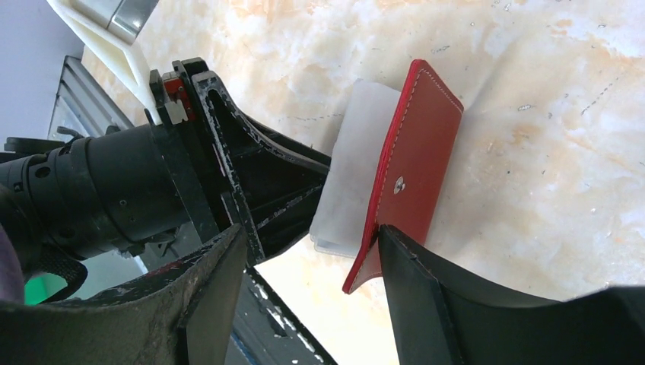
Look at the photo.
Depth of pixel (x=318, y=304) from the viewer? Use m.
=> About 0.264 m.
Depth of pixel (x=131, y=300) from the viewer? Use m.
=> About 0.067 m.
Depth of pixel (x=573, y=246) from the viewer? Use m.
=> About 0.170 m.
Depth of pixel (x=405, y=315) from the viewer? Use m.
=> About 0.106 m.
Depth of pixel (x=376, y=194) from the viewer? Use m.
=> About 0.137 m.
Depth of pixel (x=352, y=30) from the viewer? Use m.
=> About 0.242 m.
